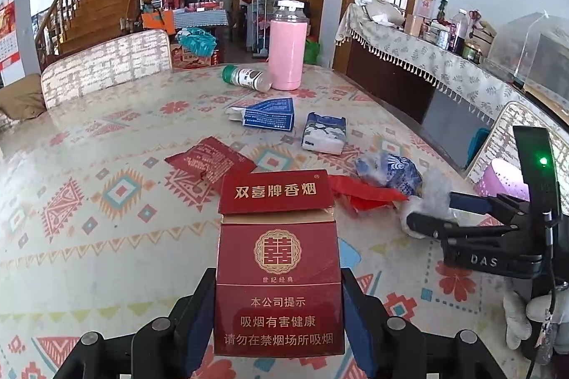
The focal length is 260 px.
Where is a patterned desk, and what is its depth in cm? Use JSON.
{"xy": [72, 222], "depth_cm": 22.0}
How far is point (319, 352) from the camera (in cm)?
9.3
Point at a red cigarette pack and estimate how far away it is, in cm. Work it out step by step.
Location: (277, 263)
Opposite edges: (217, 266), (339, 262)
Size in pixels = sqrt((339 - 217)^2 + (266 - 262)^2) = 122 px
Actual size ≈ 5.3 cm
Depth = focal length * actual size / size in pixels = 260 * 5.3 / 122 = 11.3 cm
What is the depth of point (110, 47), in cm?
49.0
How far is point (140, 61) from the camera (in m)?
0.553
